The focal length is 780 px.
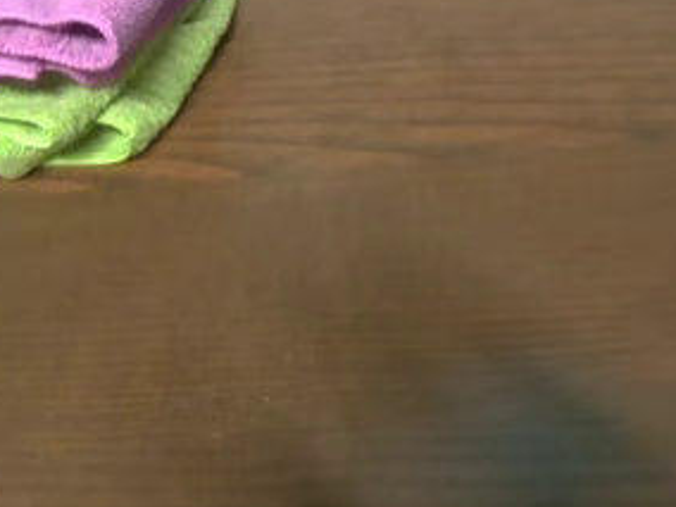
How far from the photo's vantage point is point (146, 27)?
1.001 ft

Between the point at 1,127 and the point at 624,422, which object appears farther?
the point at 1,127

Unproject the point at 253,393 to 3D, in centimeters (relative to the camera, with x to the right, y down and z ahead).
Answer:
(-2.7, 4.5, 25.1)

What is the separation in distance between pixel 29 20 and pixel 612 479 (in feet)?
0.83

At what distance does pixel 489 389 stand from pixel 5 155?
0.21 meters

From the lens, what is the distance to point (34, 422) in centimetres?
25.1

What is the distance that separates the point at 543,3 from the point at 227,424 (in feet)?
0.85

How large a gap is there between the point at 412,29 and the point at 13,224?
204mm

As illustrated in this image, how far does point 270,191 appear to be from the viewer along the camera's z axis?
0.31 m

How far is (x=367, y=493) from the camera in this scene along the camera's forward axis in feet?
0.75

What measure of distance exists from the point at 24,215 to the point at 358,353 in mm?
151

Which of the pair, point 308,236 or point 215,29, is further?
point 215,29

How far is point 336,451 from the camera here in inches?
9.31

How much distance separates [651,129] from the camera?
12.34 inches

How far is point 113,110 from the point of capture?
1.036 feet

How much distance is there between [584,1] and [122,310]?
0.27m

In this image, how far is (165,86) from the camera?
33.3 centimetres

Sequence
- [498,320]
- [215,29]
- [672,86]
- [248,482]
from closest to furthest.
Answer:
1. [248,482]
2. [498,320]
3. [672,86]
4. [215,29]

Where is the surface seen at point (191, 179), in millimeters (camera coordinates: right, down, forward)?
(-60, -31, 316)

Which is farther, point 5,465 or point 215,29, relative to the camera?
point 215,29

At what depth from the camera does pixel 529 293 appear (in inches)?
10.53

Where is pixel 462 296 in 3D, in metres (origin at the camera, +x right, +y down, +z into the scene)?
(0.043, 0.014, 0.269)

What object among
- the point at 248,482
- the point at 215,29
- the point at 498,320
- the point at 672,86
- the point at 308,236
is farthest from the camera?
the point at 215,29
